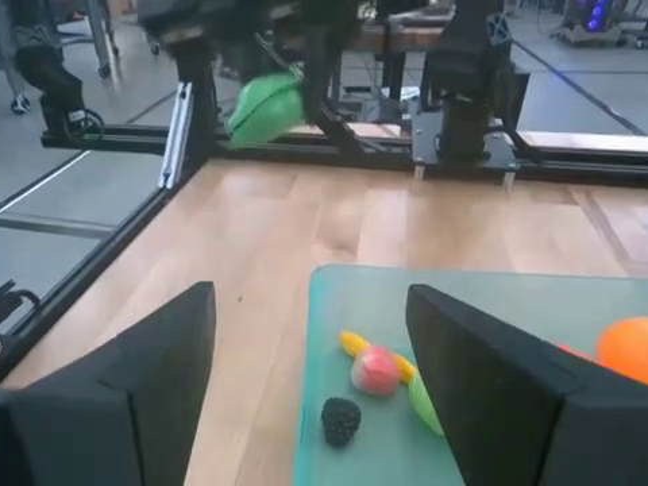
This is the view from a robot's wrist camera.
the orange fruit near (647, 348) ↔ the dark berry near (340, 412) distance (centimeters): 18.3
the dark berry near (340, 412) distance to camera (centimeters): 25.8
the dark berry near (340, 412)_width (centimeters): 2.2
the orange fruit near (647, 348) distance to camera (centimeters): 25.3
